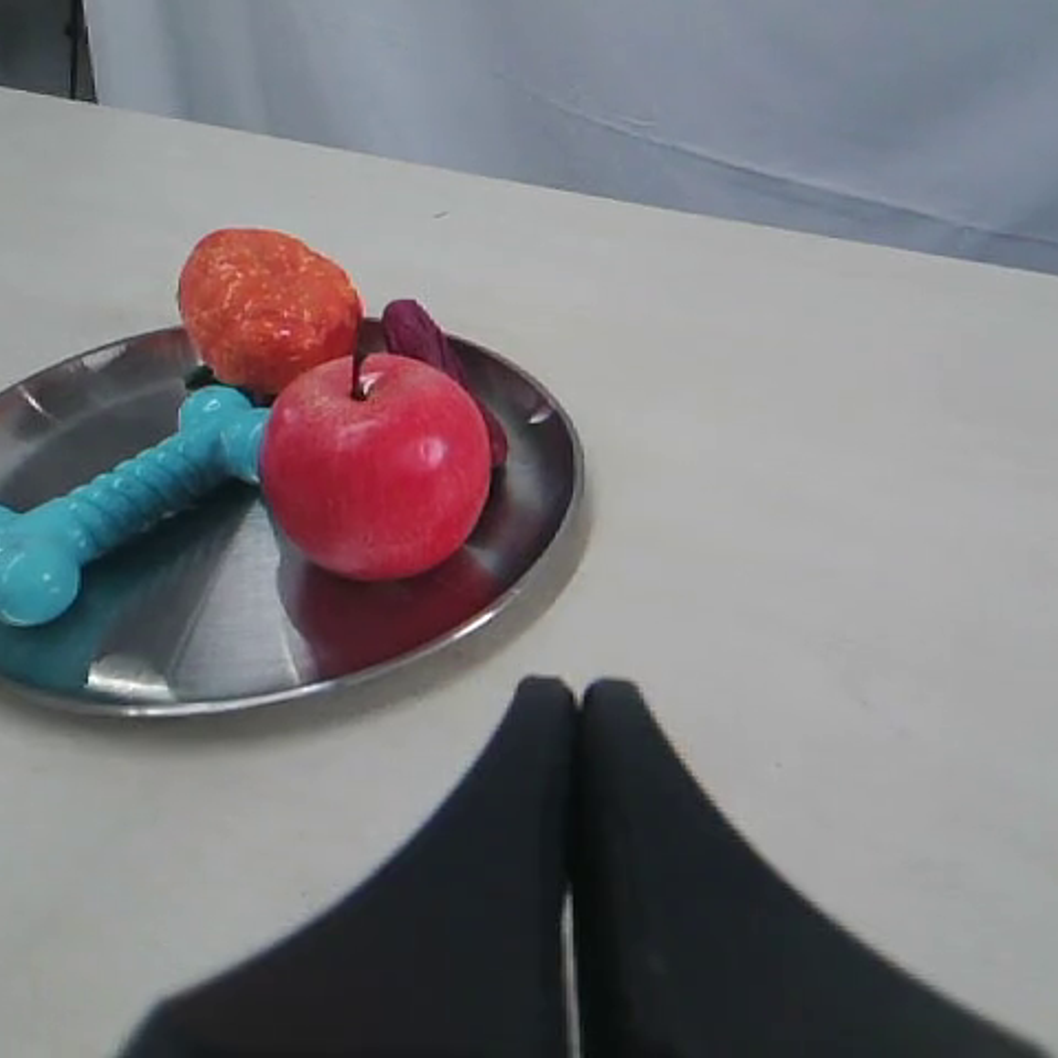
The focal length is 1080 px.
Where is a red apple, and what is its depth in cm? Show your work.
Position in the image: (375, 452)
Edge pixels: (264, 478), (488, 456)
Span in the image = sqrt((488 - 264)^2 + (478 - 456)^2) = 225 px
True span ≈ 7.9 cm
Depth = focal length * true span / span in the image = 1080 * 7.9 / 225 = 37.9 cm
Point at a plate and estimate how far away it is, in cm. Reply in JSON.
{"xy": [206, 618], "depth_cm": 38.8}
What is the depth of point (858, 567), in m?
0.417
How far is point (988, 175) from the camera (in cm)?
95.9
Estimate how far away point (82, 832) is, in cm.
31.8
